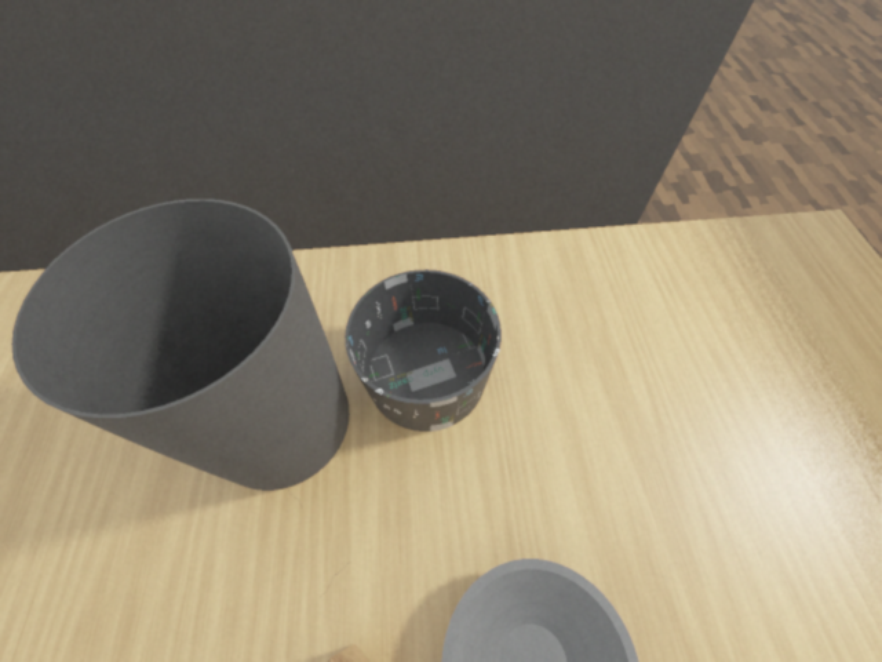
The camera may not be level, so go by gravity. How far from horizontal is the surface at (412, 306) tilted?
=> Around 86°
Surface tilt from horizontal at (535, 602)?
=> Around 39°
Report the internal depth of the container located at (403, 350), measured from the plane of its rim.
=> Around 5.0 cm
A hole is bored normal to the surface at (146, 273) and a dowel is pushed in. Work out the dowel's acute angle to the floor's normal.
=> Around 88°
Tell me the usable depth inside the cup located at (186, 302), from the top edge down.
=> Around 12.7 cm
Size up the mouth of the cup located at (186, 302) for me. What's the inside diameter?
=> Around 9.1 cm
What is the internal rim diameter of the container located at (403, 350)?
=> Around 8.0 cm
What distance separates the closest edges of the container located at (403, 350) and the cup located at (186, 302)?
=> Around 0.7 cm
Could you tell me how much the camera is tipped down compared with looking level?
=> Around 59°
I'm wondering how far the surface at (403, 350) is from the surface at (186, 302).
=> Around 12.6 cm
